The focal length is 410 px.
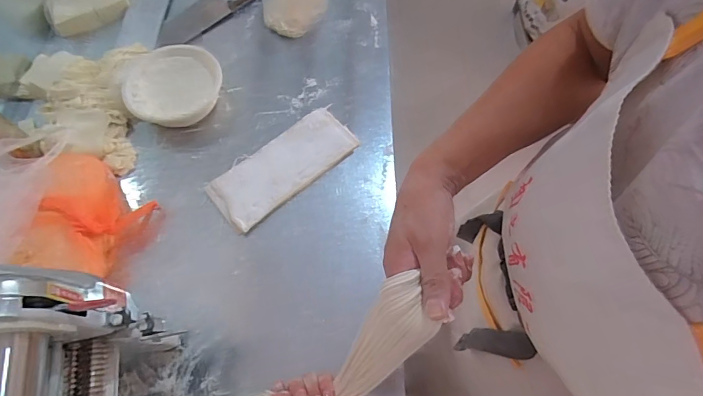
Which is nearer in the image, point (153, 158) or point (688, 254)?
point (688, 254)

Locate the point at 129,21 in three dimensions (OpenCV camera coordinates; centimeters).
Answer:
(-56.1, -44.5, 103.1)

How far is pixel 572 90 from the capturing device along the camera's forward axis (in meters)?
0.426

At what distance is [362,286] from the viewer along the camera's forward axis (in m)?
0.710

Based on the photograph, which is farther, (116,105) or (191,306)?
(116,105)

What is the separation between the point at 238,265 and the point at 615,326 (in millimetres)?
601

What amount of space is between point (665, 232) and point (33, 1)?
4.241ft

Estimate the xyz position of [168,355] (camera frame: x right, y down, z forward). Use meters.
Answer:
(-0.297, 0.254, 0.659)

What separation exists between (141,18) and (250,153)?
1.756ft

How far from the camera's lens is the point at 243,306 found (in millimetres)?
699

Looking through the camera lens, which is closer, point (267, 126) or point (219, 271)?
point (219, 271)

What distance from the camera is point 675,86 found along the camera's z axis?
8.80 inches

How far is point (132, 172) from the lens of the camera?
815 millimetres

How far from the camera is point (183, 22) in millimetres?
982

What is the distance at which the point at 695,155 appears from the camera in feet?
0.629

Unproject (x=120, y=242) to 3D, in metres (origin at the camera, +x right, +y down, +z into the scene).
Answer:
(-0.426, 0.083, 0.754)

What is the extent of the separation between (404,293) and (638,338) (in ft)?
0.562

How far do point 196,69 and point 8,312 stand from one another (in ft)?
2.200

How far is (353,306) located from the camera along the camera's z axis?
695mm

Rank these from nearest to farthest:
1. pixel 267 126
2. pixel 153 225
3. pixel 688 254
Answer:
pixel 688 254
pixel 153 225
pixel 267 126

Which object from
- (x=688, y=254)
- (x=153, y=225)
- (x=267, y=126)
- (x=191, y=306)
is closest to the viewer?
(x=688, y=254)

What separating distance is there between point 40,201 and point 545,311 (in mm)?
756

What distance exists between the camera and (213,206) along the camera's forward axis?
0.778 metres
